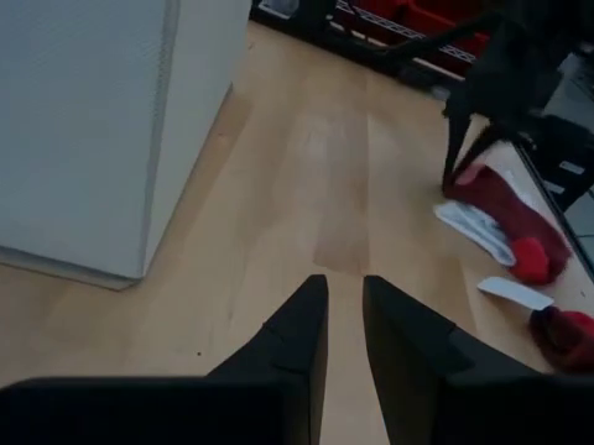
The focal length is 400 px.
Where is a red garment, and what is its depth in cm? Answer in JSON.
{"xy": [482, 189], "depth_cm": 40.8}
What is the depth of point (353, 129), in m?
0.453
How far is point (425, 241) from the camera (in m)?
0.343
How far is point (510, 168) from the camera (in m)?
0.534
